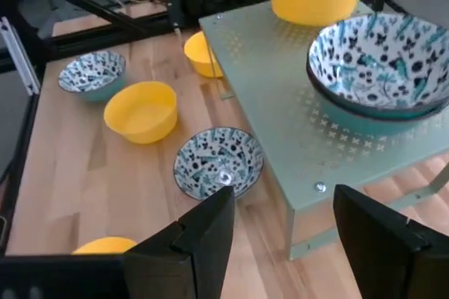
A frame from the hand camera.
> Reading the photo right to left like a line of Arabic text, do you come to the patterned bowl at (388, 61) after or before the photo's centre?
Before.
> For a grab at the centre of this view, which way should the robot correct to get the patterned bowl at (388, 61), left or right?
Right.
